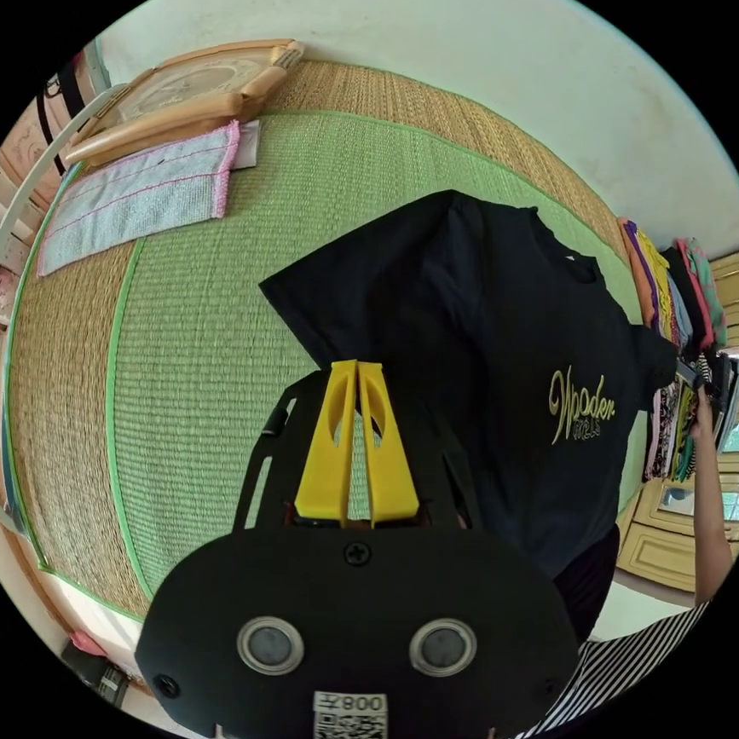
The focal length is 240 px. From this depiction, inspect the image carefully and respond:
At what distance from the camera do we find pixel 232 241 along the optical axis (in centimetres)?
18.3

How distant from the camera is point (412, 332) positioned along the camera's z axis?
22.3 centimetres

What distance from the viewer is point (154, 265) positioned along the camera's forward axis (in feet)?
0.519

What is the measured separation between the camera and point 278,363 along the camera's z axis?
189 millimetres

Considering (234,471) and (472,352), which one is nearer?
(234,471)

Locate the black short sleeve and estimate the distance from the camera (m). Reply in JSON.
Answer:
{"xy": [491, 366], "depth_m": 0.247}

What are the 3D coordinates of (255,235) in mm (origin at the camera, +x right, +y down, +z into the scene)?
(-106, -127, 190)

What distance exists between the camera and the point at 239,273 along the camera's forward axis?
0.603 feet

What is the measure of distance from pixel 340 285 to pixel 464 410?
0.556ft

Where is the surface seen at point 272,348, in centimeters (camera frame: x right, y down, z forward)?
(-8.0, -1.8, 18.8)

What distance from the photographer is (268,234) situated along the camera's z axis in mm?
194

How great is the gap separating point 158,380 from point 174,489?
9.7cm

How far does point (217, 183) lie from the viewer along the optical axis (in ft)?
0.538

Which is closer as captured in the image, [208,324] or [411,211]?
[208,324]

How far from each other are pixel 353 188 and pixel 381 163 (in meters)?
0.066

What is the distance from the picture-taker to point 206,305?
0.173 m

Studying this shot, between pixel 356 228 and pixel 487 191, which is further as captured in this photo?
pixel 487 191

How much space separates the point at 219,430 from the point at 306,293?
14.0 centimetres

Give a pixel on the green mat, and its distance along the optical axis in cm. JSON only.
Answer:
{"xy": [218, 366], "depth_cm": 17.4}
